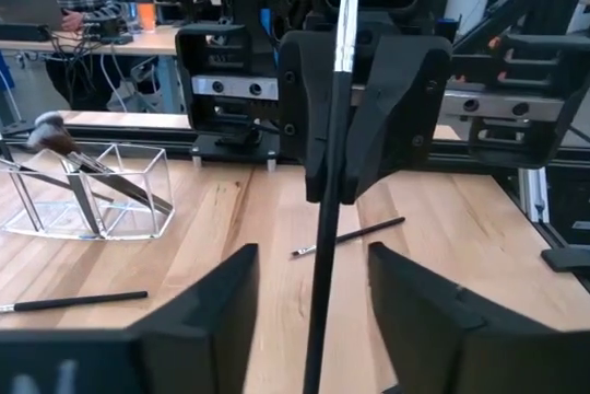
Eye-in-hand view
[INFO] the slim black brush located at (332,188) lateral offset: Right 0.004m
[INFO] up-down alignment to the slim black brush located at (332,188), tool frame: Up 0.023m
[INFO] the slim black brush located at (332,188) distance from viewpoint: 0.103m
